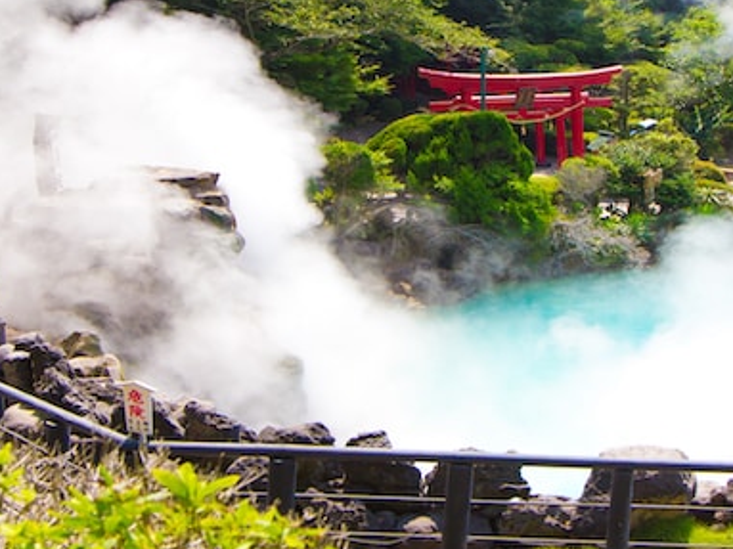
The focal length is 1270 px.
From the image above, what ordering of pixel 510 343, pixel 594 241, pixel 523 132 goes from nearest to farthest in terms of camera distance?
pixel 510 343 → pixel 594 241 → pixel 523 132

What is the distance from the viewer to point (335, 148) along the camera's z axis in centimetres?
1849

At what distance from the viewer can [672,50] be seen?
94.2 feet

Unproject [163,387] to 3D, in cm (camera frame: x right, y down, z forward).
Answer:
(-186, 103, 1205)

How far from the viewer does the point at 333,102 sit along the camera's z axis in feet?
73.7

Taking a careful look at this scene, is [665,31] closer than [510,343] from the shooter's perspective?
No

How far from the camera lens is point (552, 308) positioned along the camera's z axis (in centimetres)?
1903

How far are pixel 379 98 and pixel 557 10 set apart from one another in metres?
5.68

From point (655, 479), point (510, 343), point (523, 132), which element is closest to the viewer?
point (655, 479)

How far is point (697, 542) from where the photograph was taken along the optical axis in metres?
7.36

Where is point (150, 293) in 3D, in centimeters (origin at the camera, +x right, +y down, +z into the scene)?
(-216, 18, 1305)

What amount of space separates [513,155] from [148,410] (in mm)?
15407

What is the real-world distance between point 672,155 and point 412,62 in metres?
7.26

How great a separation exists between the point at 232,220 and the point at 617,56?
18.3 metres

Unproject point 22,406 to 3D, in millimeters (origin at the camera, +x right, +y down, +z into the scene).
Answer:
(-1863, 710, 7175)

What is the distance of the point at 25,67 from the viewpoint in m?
17.1

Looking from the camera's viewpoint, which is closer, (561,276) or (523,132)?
(561,276)

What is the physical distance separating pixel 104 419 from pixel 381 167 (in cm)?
1102

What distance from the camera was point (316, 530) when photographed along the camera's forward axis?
133 inches

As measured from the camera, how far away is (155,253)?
13243 millimetres

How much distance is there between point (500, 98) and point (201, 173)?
35.2 feet

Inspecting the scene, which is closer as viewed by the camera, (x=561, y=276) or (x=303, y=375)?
(x=303, y=375)

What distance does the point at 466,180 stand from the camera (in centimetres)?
1979
